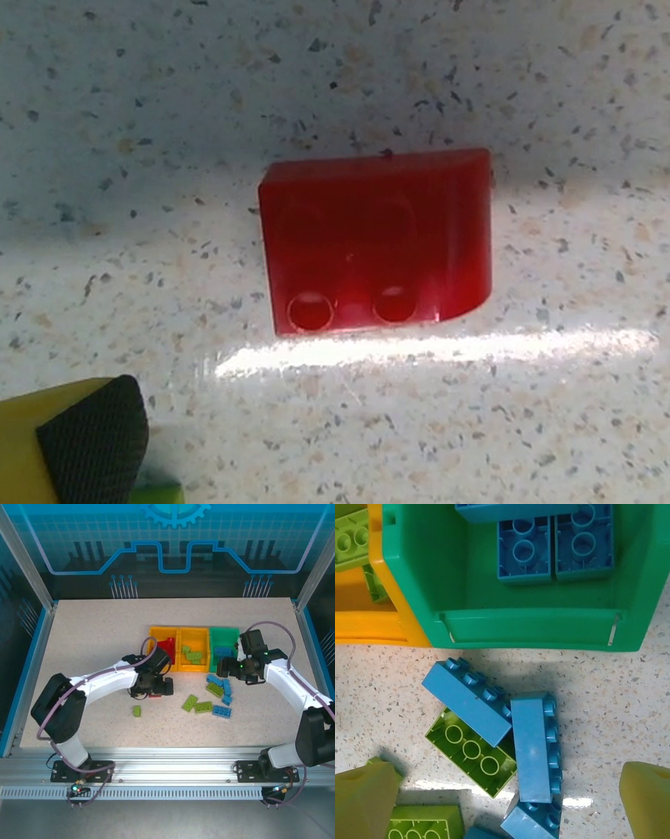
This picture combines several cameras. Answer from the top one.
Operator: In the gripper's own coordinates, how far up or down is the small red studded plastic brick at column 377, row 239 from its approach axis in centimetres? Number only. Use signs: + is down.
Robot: -1.3
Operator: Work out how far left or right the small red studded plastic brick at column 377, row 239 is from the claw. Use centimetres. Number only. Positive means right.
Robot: -1.0
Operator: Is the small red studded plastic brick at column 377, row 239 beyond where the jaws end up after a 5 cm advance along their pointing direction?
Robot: no
